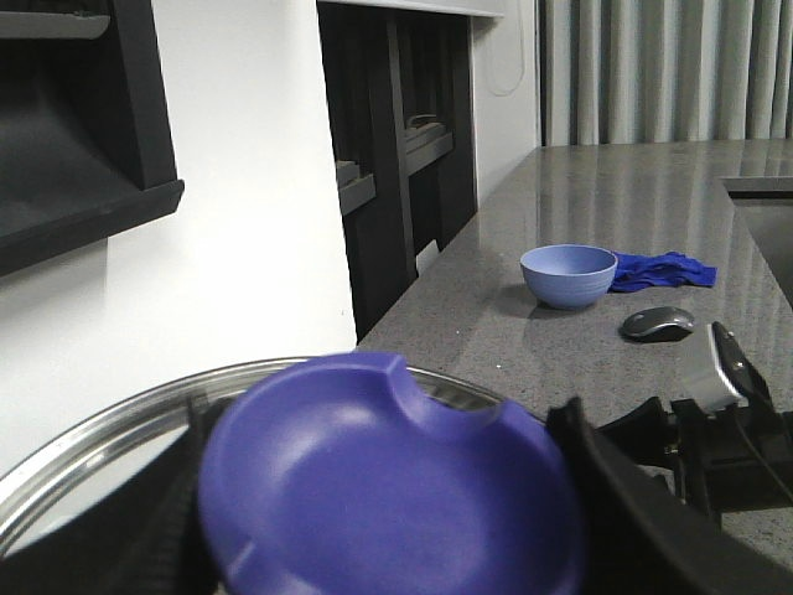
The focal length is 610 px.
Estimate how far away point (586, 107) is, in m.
2.474
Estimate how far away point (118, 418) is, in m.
0.176
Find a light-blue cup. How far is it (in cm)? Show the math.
Location: (568, 275)
Opposite edges: (524, 277), (613, 277)
Span in the image = 613 - 524 = 89 px
Physical span ≈ 13.0 cm
Distance from the camera = focal length · physical span / span in the image = 610 · 13.0 / 89 = 89.1 cm
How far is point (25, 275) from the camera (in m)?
0.409
